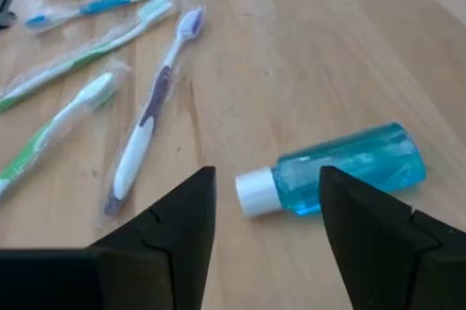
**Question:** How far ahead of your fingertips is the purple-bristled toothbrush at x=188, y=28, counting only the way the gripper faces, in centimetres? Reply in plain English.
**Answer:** Projected onto the approach axis, the distance from the fingertips to the purple-bristled toothbrush at x=188, y=28 comes to 19.9 cm.

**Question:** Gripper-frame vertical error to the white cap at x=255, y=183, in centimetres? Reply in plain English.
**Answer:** The up/down offset of the white cap at x=255, y=183 from the tool axis, in the end effector's frame, is 3.5 cm down.

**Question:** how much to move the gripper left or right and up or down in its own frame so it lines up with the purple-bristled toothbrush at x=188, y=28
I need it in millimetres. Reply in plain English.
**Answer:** Aligning the claw with the purple-bristled toothbrush at x=188, y=28 in the gripper's own frame takes 49 mm to the left and 28 mm up.

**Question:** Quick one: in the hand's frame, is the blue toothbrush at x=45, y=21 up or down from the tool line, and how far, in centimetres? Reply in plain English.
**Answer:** In the gripper's frame, the vertical correction needed to align with the blue toothbrush at x=45, y=21 is 2.6 cm up.

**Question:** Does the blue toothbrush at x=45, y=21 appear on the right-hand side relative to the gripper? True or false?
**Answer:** False

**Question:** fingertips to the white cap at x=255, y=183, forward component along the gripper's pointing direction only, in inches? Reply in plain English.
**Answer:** In the pointing direction, the distance still to close between the jaws and the white cap at x=255, y=183 is 2.2 in.

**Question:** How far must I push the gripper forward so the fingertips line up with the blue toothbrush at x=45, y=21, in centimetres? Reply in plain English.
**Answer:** Counting only the direction the gripper points, the blue toothbrush at x=45, y=21 is ahead of the jaw tips by 28.9 cm.

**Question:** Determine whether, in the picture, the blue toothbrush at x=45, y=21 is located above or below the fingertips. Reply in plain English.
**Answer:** The blue toothbrush at x=45, y=21 appears above the fingertips in the picture.

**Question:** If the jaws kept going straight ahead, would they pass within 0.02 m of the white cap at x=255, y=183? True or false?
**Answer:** False

